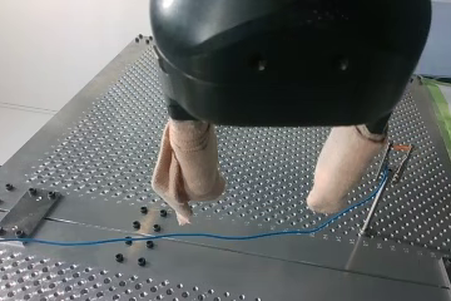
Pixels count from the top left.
**In the real world, how long is the flat plate?
A: 138 mm B: 91 mm**
B

**Any idea how far the clip at (405, 158) is from the flat plate at (24, 212)?
A: 934 mm B: 533 mm C: 1634 mm**
B

